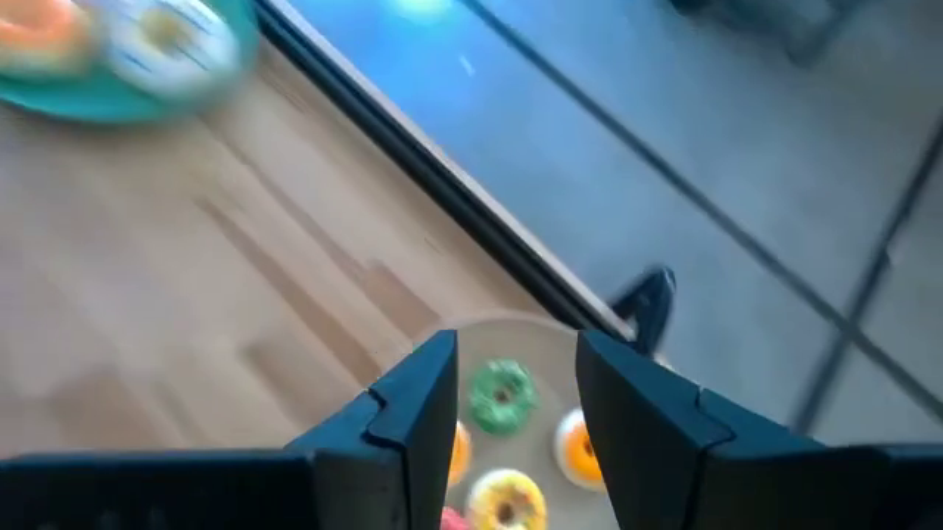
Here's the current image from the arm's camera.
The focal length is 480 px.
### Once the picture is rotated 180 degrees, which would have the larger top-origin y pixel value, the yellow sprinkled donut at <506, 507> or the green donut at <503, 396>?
the green donut

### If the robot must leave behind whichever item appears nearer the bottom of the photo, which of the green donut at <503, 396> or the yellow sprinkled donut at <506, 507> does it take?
the green donut

